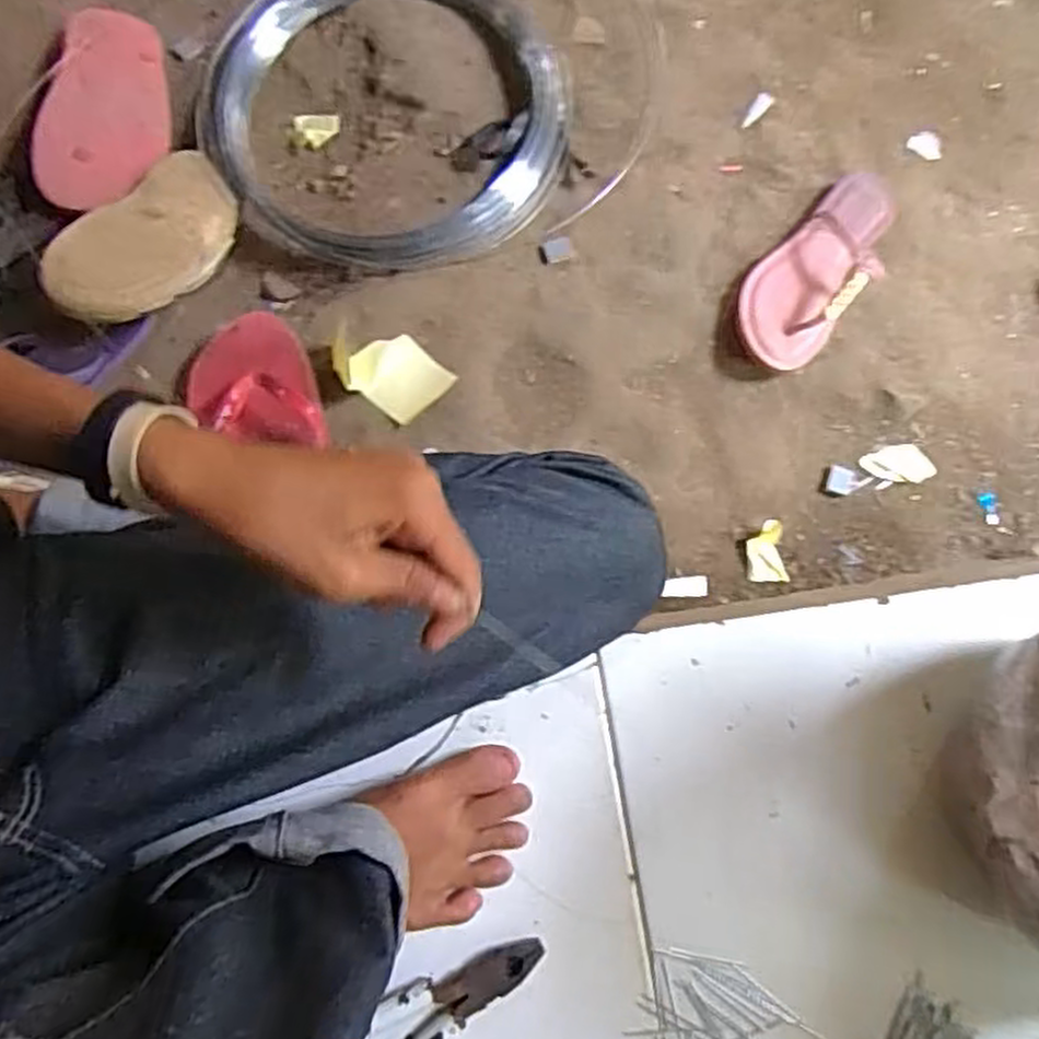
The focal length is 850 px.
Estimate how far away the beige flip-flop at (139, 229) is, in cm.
77.4
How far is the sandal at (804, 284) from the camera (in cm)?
77.7
